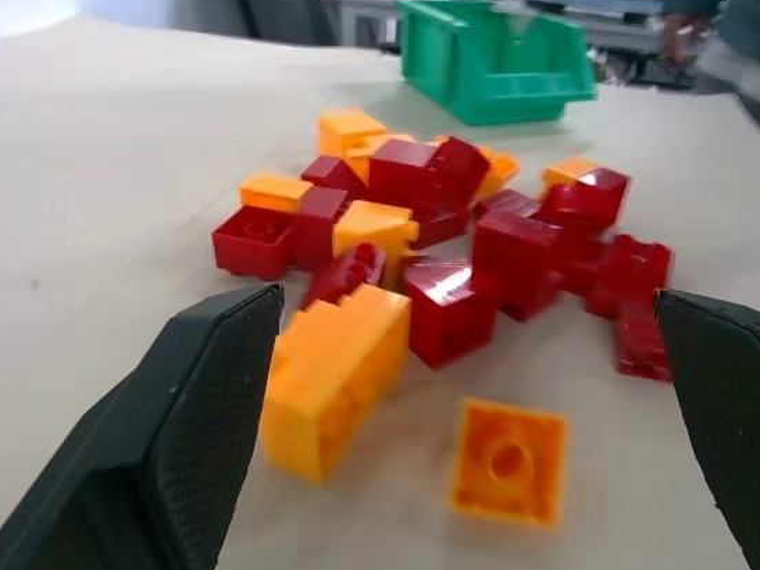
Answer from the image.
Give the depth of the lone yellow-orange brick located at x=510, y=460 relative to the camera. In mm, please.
Maybe 151 millimeters.
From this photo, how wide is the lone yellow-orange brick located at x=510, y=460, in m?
About 0.029 meters.
